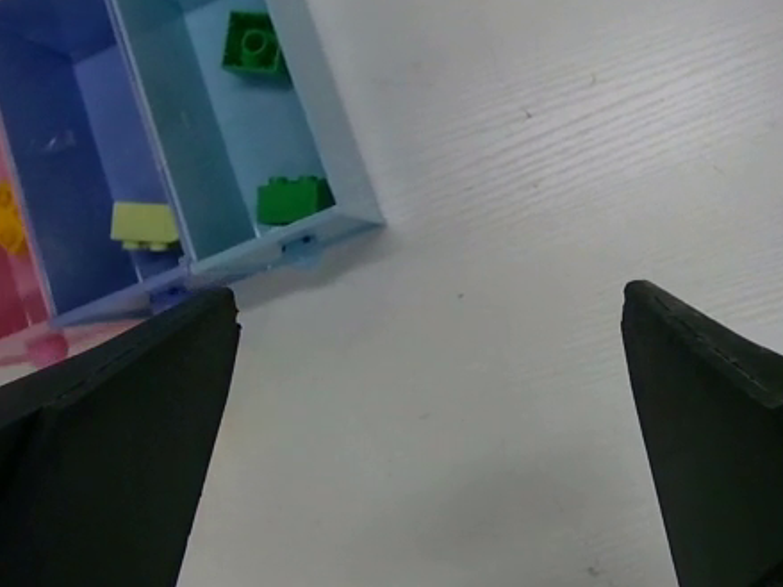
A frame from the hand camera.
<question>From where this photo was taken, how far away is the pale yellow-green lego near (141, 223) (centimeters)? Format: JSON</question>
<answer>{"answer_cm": 36.0}</answer>
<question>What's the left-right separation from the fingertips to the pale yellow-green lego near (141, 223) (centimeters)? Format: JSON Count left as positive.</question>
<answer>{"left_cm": 15.4}</answer>
